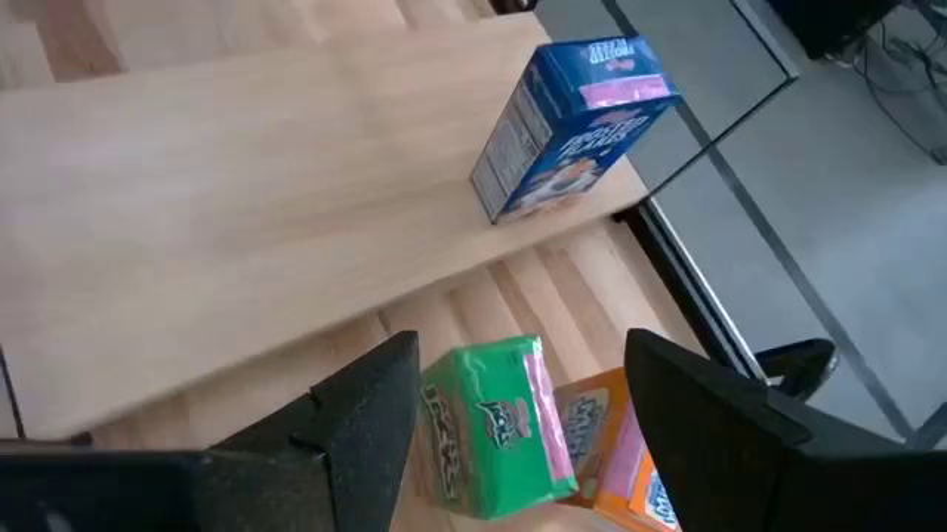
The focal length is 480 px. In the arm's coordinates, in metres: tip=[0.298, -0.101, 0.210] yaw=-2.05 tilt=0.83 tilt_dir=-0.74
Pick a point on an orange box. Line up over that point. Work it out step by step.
Orange box: pixel (594, 442)
Going straight down, the gripper lands at: (414, 432)
Gap right in the image ≈ 0.079 m
Gap up in the image ≈ -0.007 m
Image right, in the arm's axes = (cos(yaw), sin(yaw)) = (cos(-2.05), sin(-2.05)) = (-0.461, -0.887)
Image up, in the arm's axes = (-sin(yaw), cos(yaw)) = (0.887, -0.461)
Move = gap right · image right + gap up · image up = 0.079 · (-0.461, -0.887) + (-0.007) · (0.887, -0.461) = (-0.043, -0.067) m
Goal = tip + move = (0.298, -0.101) + (-0.043, -0.067) = (0.255, -0.168) m
Distance to move = √((-0.043)² + (-0.067)²) = 0.080 m
Lined up before the move (within 0.02 m)? 0.080 ≥ 0.02, so no
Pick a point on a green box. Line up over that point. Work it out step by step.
Green box: pixel (496, 429)
Going straight down, the gripper lands at: (414, 432)
Gap right in the image ≈ 0.023 m
Gap up in the image ≈ -0.006 m
Image right, in the arm's axes = (cos(yaw), sin(yaw)) = (cos(-2.05), sin(-2.05)) = (-0.461, -0.887)
Image up, in the arm's axes = (-sin(yaw), cos(yaw)) = (0.887, -0.461)
Move = gap right · image right + gap up · image up = 0.023 · (-0.461, -0.887) + (-0.006) · (0.887, -0.461) = (-0.016, -0.018) m
Goal = tip + move = (0.298, -0.101) + (-0.016, -0.018) = (0.282, -0.119) m
Distance to move = √((-0.016)² + (-0.018)²) = 0.024 m
Lined up before the move (within 0.02 m)? 0.024 ≥ 0.02, so no
